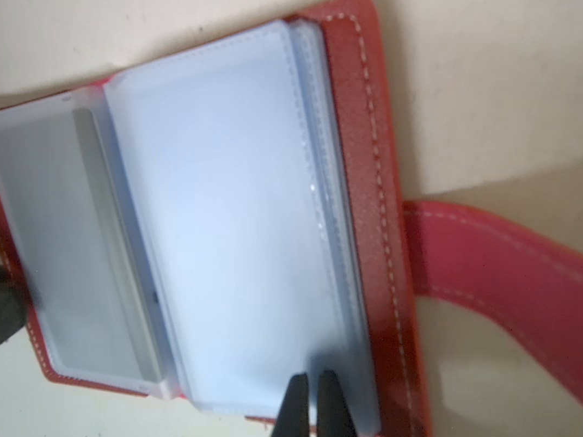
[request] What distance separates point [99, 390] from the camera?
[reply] I'd estimate 15.8 cm.
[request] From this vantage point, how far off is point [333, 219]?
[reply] Somewhere near 8.4 cm.
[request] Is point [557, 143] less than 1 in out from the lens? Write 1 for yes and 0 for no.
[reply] 0
